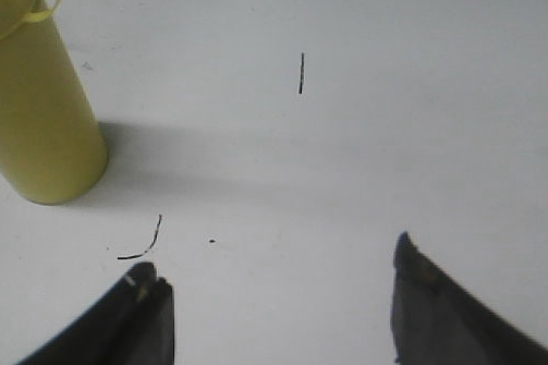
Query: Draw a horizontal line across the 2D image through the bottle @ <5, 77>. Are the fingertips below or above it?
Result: In the 2D image, the fingertips are below the bottle @ <5, 77>.
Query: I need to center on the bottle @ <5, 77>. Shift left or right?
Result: The bottle @ <5, 77>? left.
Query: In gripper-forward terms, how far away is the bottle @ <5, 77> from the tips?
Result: 129 mm.
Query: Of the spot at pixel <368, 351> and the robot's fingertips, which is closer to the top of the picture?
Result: The robot's fingertips are closer to the top edge than the spot at pixel <368, 351>.
